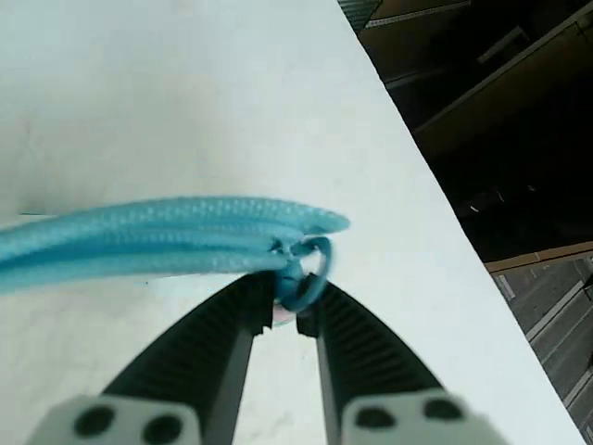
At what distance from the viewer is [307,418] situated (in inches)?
12.03

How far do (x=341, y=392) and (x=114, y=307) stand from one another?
0.745 ft

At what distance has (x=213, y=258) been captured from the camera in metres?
0.125

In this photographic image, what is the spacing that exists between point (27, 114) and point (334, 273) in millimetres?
251

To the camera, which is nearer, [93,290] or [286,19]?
[93,290]

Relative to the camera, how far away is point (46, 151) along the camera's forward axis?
11.17 inches

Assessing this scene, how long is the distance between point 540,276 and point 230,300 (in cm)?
194.7

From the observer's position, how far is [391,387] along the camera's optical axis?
0.090 m

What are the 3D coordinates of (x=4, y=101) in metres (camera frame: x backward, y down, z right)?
(-0.281, -0.082, -0.204)

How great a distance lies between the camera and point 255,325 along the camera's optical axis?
0.120 meters

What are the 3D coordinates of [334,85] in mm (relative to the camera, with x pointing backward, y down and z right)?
(-409, -134, 29)

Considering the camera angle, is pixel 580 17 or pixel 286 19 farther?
pixel 580 17

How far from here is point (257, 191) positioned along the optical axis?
0.341 meters

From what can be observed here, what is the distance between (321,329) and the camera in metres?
0.118

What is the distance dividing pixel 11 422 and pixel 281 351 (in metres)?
0.168

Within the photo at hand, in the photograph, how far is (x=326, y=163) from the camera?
0.379 metres

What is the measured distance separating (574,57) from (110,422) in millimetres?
1339

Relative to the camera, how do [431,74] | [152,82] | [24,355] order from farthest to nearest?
[431,74] → [152,82] → [24,355]

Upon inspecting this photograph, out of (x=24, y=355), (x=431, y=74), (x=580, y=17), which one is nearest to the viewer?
(x=24, y=355)

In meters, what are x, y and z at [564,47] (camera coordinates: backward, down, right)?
(-1.103, -0.462, 0.684)

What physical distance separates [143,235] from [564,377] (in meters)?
1.985

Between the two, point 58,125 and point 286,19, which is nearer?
point 58,125

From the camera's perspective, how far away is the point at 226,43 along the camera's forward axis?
370 millimetres
